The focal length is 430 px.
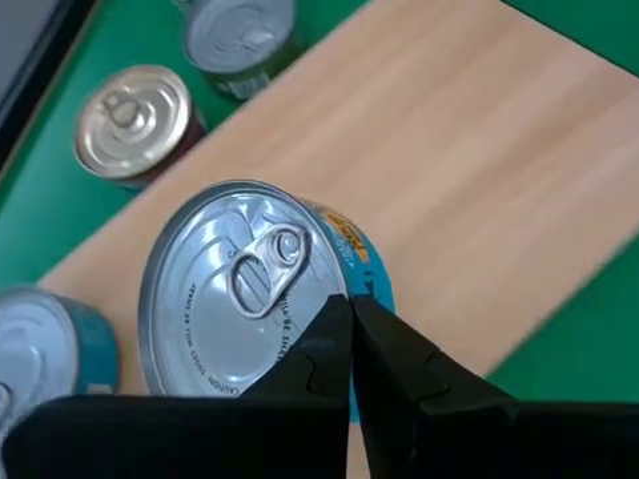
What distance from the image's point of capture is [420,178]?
0.217 metres

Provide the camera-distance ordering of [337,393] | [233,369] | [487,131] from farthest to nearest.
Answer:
[487,131]
[233,369]
[337,393]

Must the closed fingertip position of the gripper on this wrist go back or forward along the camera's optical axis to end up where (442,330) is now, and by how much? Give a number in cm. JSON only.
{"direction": "forward", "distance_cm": 8.1}

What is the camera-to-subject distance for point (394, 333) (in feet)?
0.274

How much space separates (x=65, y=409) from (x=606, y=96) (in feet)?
0.826

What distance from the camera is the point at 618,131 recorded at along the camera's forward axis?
0.203 meters

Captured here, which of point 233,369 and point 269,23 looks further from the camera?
point 269,23

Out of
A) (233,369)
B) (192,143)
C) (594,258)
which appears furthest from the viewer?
(192,143)

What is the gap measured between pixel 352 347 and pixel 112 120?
0.882 feet

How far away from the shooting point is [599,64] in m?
0.218

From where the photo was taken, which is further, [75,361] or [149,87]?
[149,87]

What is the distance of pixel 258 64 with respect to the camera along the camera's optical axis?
0.288m

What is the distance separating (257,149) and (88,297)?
4.93 inches

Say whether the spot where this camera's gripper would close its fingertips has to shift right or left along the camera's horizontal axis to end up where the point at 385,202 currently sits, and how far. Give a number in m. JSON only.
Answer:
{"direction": "right", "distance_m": 0.025}

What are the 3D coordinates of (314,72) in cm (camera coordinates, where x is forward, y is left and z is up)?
(25.6, 0.3, 9.9)

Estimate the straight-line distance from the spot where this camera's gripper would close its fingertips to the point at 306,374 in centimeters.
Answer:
4.4

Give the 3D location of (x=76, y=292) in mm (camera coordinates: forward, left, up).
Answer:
(238, 137, -30)

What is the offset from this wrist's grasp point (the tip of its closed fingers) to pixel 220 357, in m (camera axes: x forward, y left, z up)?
(0.016, 0.037, -0.015)

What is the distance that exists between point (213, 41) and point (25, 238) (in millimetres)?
205

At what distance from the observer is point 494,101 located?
0.730 ft

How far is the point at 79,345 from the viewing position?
0.195m

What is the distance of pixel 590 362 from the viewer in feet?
0.700

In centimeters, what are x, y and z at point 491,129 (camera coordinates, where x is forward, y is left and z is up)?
(21.7, -8.6, 5.5)

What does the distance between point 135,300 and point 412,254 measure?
5.80 inches

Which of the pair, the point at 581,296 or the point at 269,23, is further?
the point at 269,23

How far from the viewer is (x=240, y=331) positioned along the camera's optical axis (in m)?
0.124

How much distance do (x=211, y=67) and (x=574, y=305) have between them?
26.7cm
